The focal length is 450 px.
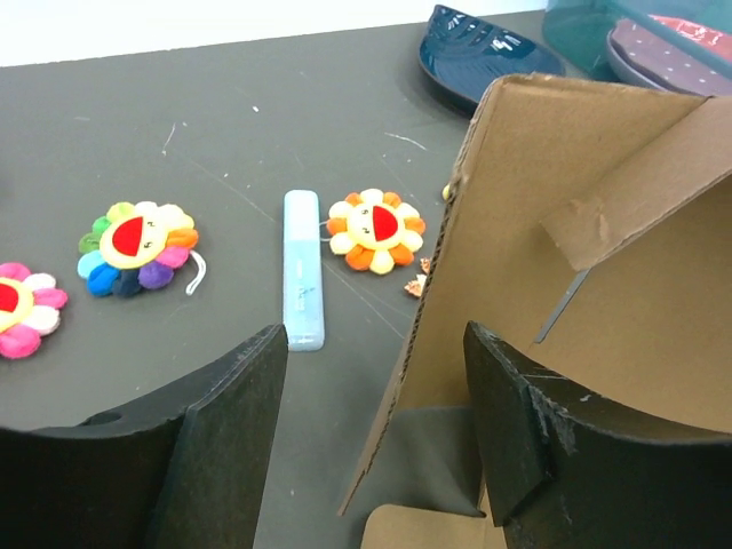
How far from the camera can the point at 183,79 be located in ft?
1.332

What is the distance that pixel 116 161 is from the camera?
331mm

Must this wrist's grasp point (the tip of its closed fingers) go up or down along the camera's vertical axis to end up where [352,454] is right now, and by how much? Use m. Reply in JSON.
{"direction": "down", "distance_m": 0.073}

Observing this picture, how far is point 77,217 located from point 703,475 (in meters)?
0.344

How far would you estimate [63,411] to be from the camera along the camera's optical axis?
0.725 feet

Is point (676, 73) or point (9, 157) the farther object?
point (676, 73)

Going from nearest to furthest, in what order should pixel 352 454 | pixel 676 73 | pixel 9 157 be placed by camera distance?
pixel 352 454 → pixel 9 157 → pixel 676 73

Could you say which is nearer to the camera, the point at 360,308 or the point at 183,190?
the point at 360,308

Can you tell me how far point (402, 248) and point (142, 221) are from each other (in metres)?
0.165

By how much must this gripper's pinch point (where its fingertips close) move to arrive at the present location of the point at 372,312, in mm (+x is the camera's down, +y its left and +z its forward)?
(4, 1, 132)

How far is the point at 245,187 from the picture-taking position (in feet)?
1.090

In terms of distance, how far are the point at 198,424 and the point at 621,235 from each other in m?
0.113

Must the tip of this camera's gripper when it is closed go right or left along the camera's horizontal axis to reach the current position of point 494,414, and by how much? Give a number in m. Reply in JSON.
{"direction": "right", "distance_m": 0.030}

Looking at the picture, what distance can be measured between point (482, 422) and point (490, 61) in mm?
448

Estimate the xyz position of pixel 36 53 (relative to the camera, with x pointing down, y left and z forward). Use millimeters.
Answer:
(-198, 300, 395)

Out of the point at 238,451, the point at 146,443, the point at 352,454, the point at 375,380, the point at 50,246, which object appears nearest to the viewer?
the point at 146,443

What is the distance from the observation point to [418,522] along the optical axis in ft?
0.692

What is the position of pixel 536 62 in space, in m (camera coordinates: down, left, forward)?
(-0.222, -0.172, 0.461)

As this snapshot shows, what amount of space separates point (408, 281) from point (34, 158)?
28.5cm

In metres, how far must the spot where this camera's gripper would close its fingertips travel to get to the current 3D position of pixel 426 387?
0.096

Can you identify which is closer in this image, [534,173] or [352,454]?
[534,173]

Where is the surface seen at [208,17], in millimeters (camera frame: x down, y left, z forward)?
(-261, 165, 448)

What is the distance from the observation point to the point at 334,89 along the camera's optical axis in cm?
42.8

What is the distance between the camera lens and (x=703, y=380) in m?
0.201

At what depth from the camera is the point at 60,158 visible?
1.067ft

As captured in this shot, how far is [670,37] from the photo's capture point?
406 mm

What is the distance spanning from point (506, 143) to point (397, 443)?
16.6cm
